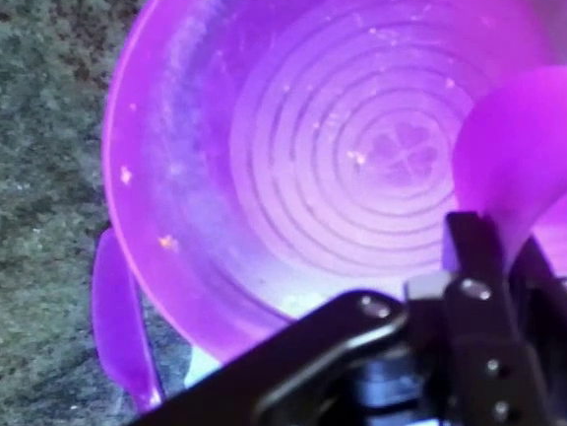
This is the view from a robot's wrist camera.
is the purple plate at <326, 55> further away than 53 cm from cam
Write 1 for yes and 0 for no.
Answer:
0
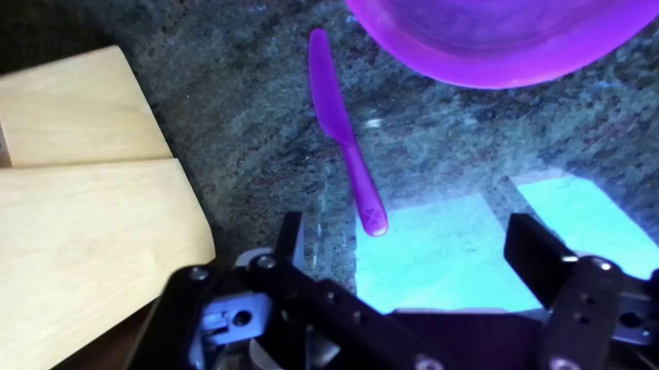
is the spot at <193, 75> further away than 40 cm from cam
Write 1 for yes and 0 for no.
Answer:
0
